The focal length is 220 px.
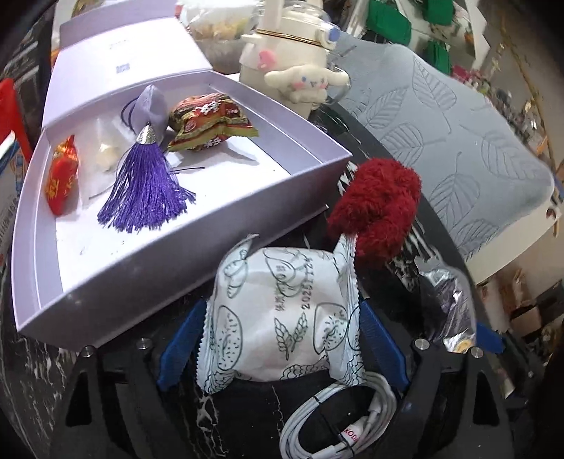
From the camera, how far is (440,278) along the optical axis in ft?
0.380

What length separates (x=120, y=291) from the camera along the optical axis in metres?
0.072

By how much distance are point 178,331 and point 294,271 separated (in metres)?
0.056

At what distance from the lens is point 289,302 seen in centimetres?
8.4

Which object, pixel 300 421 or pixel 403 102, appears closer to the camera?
pixel 300 421

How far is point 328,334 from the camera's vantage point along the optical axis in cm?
8.5

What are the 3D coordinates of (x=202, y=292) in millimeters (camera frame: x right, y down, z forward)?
(-48, 37, 121)

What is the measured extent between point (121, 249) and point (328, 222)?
0.137 m

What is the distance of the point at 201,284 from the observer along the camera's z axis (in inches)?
4.82

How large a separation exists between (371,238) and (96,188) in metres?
0.219

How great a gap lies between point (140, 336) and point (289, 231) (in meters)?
0.125

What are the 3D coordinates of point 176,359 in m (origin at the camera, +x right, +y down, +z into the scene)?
(-0.041, 0.049, 0.065)

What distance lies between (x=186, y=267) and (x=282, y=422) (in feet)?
0.331

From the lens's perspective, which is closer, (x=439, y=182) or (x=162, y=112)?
(x=162, y=112)

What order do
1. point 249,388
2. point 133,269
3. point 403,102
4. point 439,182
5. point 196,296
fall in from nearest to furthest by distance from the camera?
point 133,269 < point 249,388 < point 196,296 < point 439,182 < point 403,102

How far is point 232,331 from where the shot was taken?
0.077 metres

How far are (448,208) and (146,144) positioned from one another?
0.420m

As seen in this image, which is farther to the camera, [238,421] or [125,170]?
[125,170]

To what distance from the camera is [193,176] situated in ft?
0.556

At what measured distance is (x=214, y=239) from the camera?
0.328ft

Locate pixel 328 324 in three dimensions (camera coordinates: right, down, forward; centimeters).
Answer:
(2.0, 4.1, 8.6)

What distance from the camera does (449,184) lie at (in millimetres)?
289

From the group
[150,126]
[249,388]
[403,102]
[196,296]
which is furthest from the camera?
[403,102]
